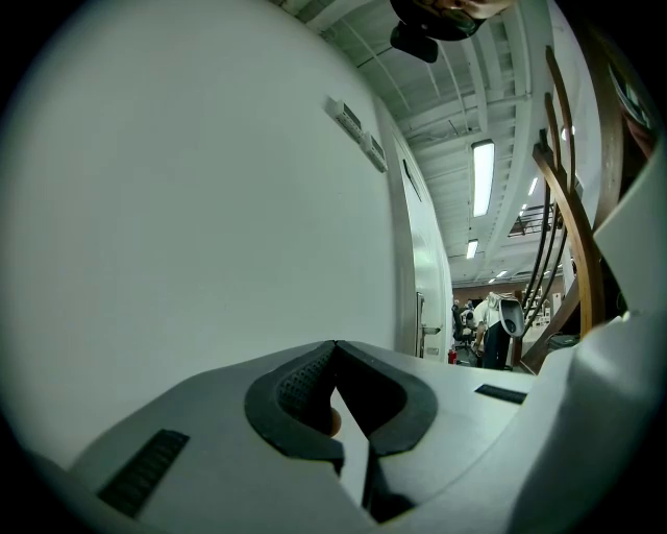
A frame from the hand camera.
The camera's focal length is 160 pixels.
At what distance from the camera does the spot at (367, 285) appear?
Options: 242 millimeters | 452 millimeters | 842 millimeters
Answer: 242 millimeters
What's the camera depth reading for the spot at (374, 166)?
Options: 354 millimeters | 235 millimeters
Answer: 354 millimeters
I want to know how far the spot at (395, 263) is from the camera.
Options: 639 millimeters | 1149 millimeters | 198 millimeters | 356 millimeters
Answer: 356 millimeters
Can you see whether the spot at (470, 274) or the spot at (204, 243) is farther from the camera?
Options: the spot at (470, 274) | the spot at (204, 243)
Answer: the spot at (470, 274)
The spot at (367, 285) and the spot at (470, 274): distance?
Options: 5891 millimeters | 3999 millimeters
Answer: 5891 millimeters
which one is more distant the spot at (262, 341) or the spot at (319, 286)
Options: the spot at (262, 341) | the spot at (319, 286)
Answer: the spot at (319, 286)
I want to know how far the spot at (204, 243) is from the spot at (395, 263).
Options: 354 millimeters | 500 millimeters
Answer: 354 millimeters
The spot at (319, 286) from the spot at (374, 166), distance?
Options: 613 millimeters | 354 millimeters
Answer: 354 millimeters
